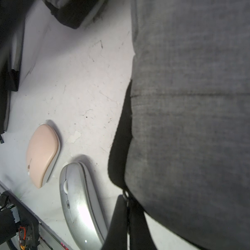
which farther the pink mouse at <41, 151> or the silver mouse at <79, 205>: the pink mouse
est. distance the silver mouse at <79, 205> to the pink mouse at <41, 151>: 103 millimetres
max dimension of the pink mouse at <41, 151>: 84 millimetres
